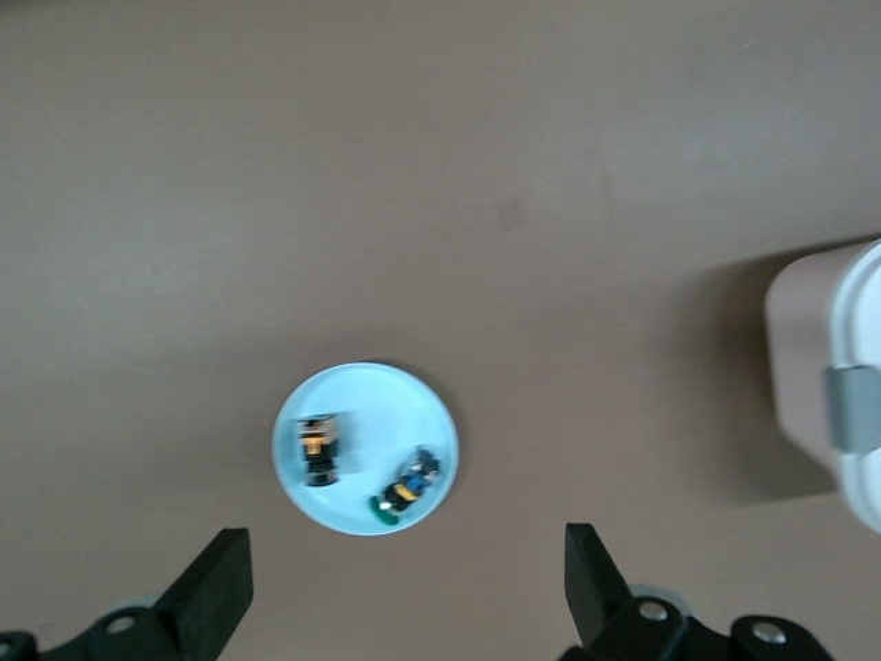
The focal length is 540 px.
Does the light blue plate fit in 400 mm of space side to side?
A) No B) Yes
B

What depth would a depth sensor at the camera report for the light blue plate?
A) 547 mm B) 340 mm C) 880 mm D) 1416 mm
A

